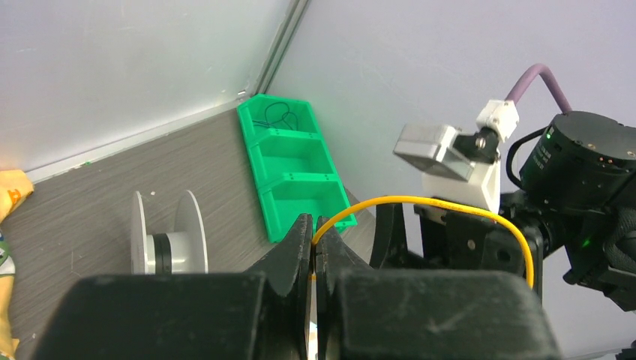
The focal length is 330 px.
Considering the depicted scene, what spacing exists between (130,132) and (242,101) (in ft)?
0.98

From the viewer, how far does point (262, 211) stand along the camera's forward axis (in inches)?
25.84

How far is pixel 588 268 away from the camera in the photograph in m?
0.24

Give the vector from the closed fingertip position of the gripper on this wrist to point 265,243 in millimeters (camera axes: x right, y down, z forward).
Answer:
(-101, 104, 497)

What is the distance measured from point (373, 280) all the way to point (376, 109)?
75.5cm

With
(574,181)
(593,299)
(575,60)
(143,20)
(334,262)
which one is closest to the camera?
(334,262)

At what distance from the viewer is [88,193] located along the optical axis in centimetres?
54.3

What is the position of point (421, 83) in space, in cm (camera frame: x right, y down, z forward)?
(21.6, -20.5, 67.4)

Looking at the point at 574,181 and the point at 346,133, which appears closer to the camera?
the point at 574,181

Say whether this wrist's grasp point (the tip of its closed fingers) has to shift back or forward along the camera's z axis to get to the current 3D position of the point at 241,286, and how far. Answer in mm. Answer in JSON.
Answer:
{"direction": "back", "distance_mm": 117}

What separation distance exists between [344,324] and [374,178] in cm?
82.1

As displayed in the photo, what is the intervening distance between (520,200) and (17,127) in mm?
634

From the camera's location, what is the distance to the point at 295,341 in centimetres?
6.0

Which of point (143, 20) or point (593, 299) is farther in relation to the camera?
point (593, 299)

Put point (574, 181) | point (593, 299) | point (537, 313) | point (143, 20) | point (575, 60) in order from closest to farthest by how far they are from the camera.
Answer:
1. point (537, 313)
2. point (574, 181)
3. point (143, 20)
4. point (575, 60)
5. point (593, 299)

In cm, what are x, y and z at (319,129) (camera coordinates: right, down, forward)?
(0.3, -13.1, 80.5)

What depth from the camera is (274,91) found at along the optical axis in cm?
90.3

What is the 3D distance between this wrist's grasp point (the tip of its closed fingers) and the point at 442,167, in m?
0.10

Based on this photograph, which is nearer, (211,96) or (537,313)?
(537,313)

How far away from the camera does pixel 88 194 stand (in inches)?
21.31

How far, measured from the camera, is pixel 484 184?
202 mm

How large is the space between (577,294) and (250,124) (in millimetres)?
803

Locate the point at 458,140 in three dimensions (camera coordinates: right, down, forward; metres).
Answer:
(0.086, -0.025, 0.197)

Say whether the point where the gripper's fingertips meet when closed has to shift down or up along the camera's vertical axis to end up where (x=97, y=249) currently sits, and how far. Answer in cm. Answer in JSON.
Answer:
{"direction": "down", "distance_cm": 8.7}

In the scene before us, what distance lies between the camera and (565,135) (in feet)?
0.69

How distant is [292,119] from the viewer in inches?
33.39

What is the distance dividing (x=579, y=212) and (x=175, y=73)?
65.0cm
